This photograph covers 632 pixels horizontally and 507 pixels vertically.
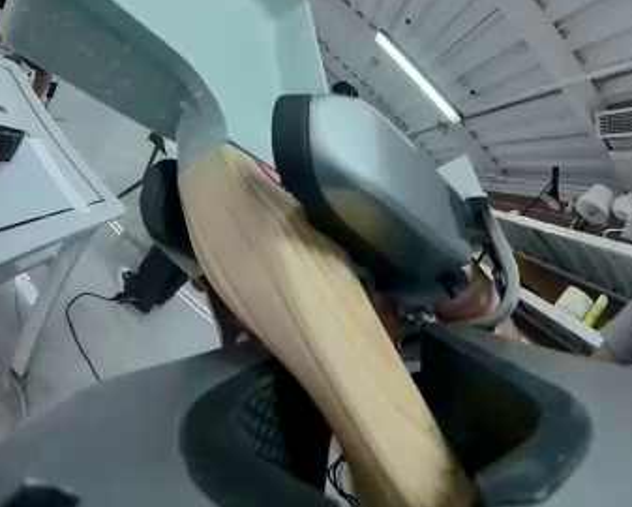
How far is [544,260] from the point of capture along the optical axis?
185.5cm

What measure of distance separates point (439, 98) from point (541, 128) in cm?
110.2

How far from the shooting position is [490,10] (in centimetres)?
134.5

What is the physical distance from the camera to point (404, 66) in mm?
2401

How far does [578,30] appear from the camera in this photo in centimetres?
91.2

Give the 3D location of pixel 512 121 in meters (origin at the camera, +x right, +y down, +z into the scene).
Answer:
(2.078, -1.362, 2.305)

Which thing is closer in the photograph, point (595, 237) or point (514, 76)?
point (595, 237)

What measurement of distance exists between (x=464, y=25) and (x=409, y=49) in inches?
44.19

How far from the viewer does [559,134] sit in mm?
1854

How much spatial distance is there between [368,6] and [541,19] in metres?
2.219

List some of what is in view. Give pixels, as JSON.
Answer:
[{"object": "handle", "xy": [321, 367]}]

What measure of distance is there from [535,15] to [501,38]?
500 millimetres

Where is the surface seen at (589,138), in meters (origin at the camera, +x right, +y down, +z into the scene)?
(2.315, -0.894, 1.564)

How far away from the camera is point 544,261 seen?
1896mm

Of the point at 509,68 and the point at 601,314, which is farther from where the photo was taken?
the point at 509,68

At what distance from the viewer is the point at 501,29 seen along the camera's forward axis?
141.9 cm

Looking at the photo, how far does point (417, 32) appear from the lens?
2.289 metres

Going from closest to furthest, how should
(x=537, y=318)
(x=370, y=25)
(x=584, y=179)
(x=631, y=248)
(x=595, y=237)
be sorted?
(x=631, y=248), (x=595, y=237), (x=537, y=318), (x=584, y=179), (x=370, y=25)
